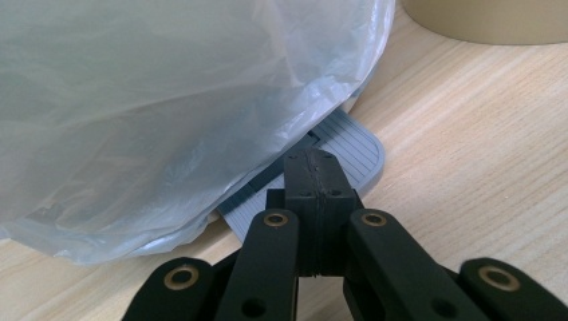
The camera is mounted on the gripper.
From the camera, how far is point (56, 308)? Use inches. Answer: 5.4 in.
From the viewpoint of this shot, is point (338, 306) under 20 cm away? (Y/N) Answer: Y
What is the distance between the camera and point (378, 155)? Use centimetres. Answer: 11.6 cm from the camera.
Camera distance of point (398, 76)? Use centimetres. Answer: Roughly 15.1 cm from the viewpoint.
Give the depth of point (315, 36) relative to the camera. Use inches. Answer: Somewhere near 3.6 in.
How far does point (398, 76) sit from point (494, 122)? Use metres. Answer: approx 0.050 m
